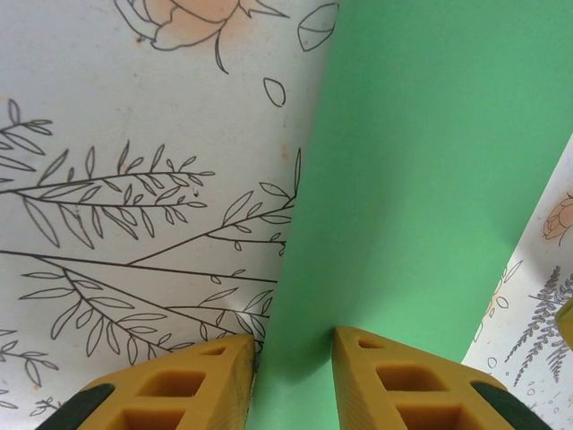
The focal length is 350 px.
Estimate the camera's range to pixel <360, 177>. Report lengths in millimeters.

That's 80 mm.

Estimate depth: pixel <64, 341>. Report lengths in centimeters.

The camera is 7.2 cm from pixel <64, 341>.

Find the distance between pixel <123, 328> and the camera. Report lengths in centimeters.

7.6 cm.

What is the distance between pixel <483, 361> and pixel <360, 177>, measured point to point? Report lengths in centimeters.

My estimate is 12.0 cm.

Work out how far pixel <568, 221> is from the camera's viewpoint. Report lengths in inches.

5.1 in from the camera.

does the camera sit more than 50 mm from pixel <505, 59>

yes

